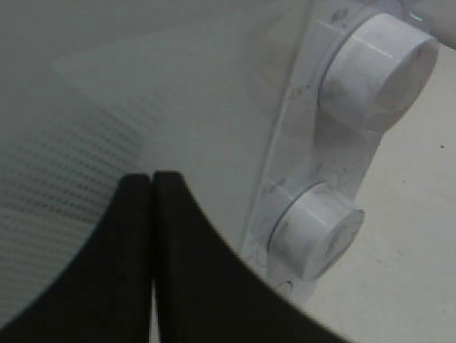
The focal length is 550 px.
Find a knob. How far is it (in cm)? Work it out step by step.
Position in the image: (380, 68)
Edges: (349, 125), (405, 24)
Apparent size = sqrt((405 - 349)^2 + (125 - 24)^2) = 115 px
Actual size: about 3.3 cm
Distance = focal length * actual size / apparent size = 550 * 3.3 / 115 = 15.8 cm
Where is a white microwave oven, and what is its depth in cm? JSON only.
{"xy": [27, 31], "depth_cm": 8.8}
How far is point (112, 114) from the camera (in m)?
0.11
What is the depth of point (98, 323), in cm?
6.6
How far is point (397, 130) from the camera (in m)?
0.46
